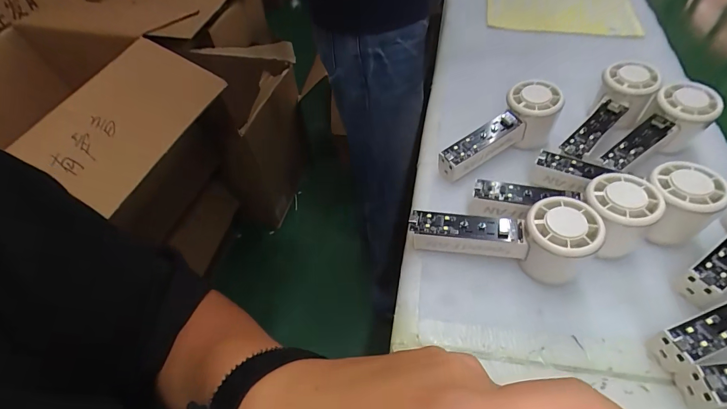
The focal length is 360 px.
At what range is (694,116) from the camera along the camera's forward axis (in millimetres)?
377

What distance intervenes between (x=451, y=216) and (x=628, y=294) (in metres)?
0.192

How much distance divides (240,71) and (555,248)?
947 millimetres

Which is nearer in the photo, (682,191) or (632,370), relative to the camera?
(632,370)

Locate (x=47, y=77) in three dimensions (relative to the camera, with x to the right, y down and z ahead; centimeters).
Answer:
(-74.9, -30.2, 86.5)

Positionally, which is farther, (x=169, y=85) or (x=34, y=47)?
(x=34, y=47)

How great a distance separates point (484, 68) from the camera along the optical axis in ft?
1.795

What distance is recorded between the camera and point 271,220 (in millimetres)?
1254

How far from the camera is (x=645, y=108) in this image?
418 millimetres

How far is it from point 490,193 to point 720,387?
206 mm

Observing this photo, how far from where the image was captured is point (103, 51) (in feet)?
2.628

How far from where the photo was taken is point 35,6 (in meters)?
0.940

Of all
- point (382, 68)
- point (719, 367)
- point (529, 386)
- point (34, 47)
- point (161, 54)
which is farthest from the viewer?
point (34, 47)

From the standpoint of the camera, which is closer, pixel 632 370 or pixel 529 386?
pixel 529 386

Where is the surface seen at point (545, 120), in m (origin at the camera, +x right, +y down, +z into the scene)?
(0.204, -0.094, 0.409)

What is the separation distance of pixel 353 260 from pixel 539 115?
37.66 inches

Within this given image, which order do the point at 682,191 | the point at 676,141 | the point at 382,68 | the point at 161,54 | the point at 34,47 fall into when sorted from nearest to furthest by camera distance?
the point at 682,191 < the point at 676,141 < the point at 382,68 < the point at 161,54 < the point at 34,47

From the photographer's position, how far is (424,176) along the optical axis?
0.430 meters

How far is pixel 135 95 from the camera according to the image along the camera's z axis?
0.815 m

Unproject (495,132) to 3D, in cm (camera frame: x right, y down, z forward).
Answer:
(14.4, -7.9, 39.8)

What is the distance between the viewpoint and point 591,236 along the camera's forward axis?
29.6cm

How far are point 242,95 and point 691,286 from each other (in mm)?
1044

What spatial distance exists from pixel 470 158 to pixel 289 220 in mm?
995
